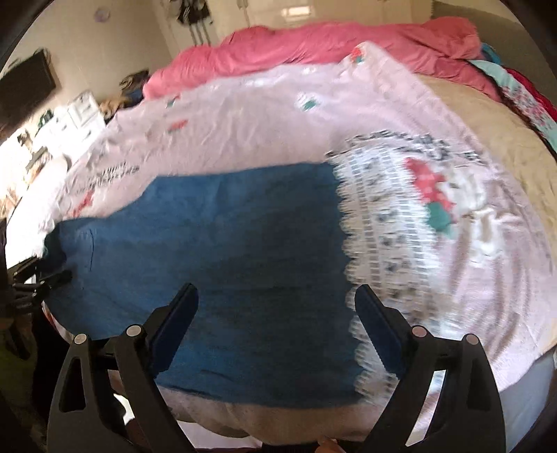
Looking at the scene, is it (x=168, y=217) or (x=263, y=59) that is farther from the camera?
(x=263, y=59)

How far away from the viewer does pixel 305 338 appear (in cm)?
12.1

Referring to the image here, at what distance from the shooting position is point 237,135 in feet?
1.024

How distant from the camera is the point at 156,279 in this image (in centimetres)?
16.5

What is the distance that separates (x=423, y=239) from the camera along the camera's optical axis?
0.125 m

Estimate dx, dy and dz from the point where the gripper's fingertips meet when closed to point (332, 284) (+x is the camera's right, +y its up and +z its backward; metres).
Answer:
(0.037, 0.000, -0.008)

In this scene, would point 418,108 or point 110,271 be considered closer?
point 110,271

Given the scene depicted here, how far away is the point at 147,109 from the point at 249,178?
2.244 ft

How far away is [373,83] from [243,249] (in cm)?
44.5

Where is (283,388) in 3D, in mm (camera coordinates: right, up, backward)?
(4, -98, -106)

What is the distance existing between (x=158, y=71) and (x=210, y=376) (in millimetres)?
1106

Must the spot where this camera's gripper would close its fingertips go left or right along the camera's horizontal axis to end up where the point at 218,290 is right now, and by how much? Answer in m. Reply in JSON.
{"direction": "left", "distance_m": 0.045}

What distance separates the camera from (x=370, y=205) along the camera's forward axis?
15.5 cm

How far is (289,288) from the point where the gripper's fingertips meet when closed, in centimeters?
1.6

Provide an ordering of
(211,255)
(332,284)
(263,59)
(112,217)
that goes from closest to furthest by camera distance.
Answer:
(332,284), (211,255), (112,217), (263,59)

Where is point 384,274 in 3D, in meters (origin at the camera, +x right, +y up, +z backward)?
(0.070, -0.029, -0.125)

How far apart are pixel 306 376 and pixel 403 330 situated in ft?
0.235

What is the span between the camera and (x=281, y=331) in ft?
0.416

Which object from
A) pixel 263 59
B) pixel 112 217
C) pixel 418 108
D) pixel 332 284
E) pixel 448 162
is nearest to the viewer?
pixel 332 284

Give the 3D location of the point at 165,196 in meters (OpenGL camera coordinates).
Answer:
(-0.131, 0.039, -0.224)

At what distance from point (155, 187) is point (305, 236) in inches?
7.91

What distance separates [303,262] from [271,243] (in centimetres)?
2.9

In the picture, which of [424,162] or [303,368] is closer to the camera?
[303,368]

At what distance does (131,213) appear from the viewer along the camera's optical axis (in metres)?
0.218

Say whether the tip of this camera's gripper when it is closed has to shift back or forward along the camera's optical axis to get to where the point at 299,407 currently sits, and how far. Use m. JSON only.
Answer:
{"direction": "back", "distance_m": 0.033}

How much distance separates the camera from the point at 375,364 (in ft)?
0.320

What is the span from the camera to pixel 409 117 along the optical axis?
253 mm
